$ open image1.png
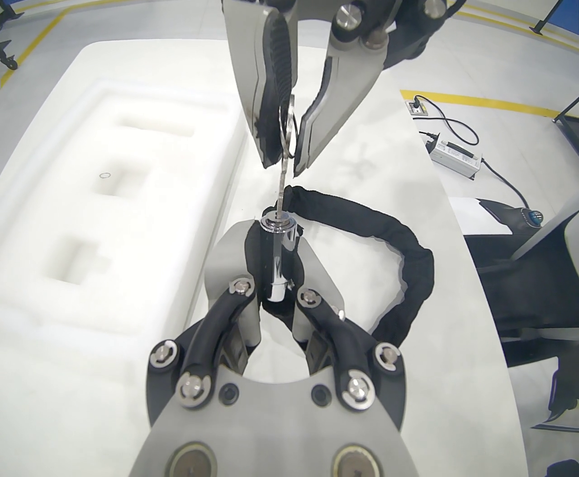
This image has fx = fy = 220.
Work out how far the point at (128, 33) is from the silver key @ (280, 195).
239.6 cm

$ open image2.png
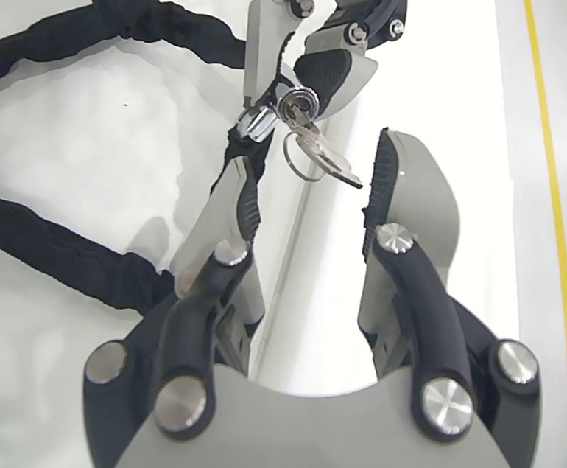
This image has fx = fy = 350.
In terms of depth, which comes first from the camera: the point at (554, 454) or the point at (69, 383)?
the point at (69, 383)

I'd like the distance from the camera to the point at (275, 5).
13.5 cm

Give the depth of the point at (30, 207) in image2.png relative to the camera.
21.5 cm

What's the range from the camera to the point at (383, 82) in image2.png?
32.6 cm

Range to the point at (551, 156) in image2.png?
165.7 cm

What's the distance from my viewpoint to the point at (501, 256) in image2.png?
32.8 cm

